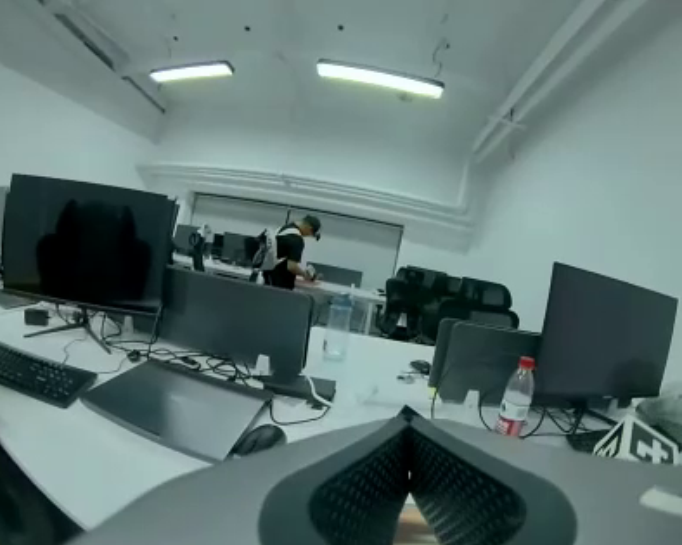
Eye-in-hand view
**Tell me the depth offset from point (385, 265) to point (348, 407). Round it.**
-311 cm

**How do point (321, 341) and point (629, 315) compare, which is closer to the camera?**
point (629, 315)

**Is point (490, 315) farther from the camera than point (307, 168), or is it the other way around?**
point (307, 168)

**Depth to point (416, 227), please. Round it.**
353 cm

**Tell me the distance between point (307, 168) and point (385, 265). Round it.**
175 cm

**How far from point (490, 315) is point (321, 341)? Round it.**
94 cm

